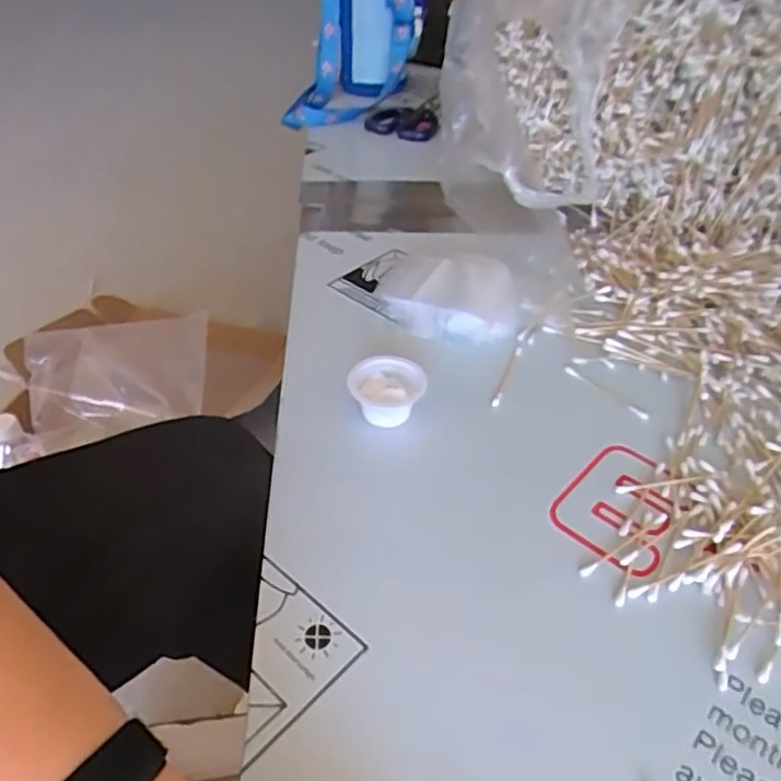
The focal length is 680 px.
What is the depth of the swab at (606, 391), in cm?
51.4
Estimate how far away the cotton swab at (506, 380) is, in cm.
52.5
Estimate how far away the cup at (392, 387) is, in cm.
48.7
